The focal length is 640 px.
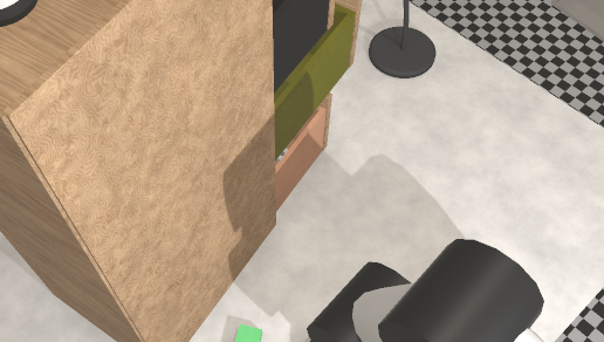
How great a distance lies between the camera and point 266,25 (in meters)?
0.665

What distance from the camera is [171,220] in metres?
0.689

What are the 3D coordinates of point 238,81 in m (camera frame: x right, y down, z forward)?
(-0.067, -0.094, 0.670)

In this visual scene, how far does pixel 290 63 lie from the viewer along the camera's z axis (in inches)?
31.83

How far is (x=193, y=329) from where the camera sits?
948mm

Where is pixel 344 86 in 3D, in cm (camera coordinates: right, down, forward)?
(7.9, -16.0, 122.7)

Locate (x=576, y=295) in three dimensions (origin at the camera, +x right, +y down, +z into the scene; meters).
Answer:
(0.415, 0.190, 1.018)

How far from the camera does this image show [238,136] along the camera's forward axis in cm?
74.1

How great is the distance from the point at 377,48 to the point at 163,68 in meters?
0.785

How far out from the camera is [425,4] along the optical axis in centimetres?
256.3

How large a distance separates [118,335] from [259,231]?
0.868 ft

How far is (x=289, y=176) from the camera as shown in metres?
1.040

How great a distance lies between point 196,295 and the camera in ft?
2.895

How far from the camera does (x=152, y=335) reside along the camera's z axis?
80.8 centimetres
